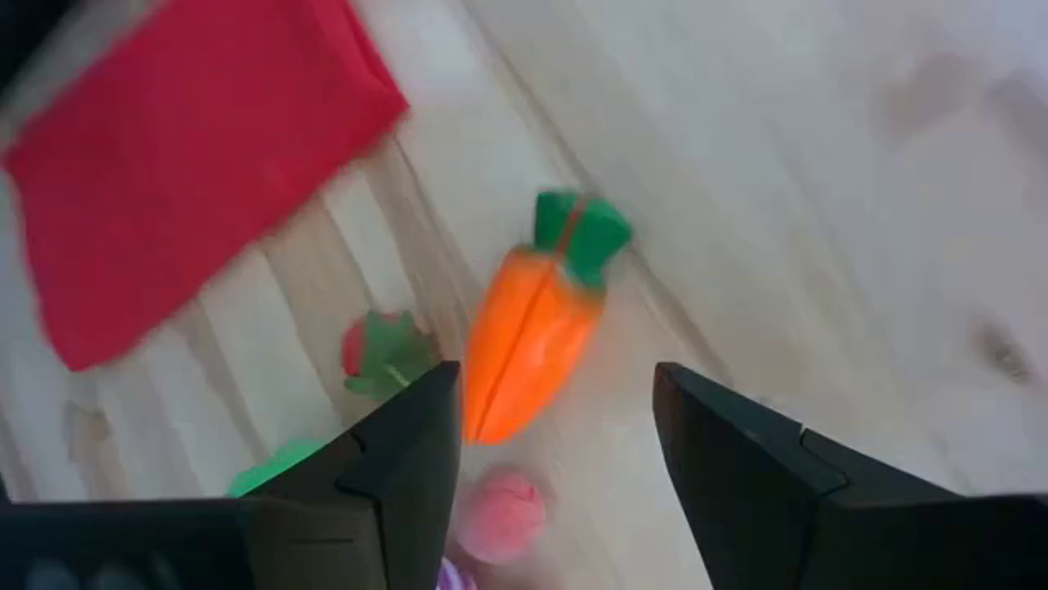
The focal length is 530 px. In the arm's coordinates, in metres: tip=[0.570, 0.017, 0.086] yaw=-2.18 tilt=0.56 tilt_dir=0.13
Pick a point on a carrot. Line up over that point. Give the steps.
Carrot: at (528, 341)
Going straight down, the gripper lands at: (646, 359)
Gap right in the image ~ -0.027 m
Gap up in the image ~ 0.008 m
Image right, in the arm's axes = (cos(yaw), sin(yaw)) = (cos(-2.18), sin(-2.18)) = (-0.572, -0.820)
Image up, in the arm's axes = (-sin(yaw), cos(yaw)) = (0.820, -0.572)
Move = gap right * image right + gap up * image up = -0.027 * (-0.572, -0.820) + 0.008 * (0.820, -0.572) = (0.022, 0.018) m
New position = tip + move = (0.570, 0.017) + (0.022, 0.018) = (0.592, 0.035) m
Length of the move = sqrt(0.022**2 + 0.018**2) = 0.028 m
Lined up to begin with (within 0.02 m)? 0.028 >= 0.02, so no
